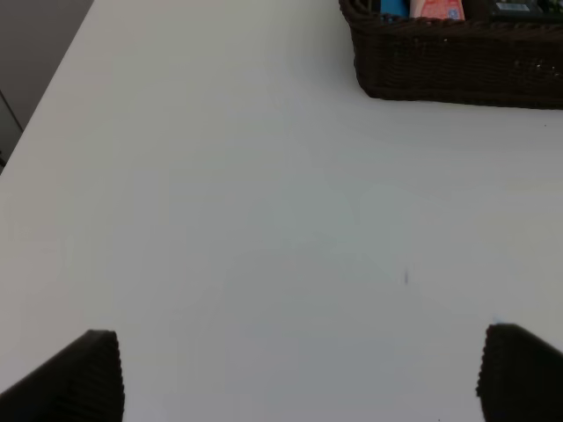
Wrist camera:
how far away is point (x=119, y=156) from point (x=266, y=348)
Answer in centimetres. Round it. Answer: about 21 cm
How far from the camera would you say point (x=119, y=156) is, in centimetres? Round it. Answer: about 46 cm
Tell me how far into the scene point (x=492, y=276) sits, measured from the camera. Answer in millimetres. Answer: about 406 mm
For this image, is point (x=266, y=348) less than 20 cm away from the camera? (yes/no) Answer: no
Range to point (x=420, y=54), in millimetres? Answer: about 454 mm
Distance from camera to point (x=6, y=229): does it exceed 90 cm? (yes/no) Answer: no
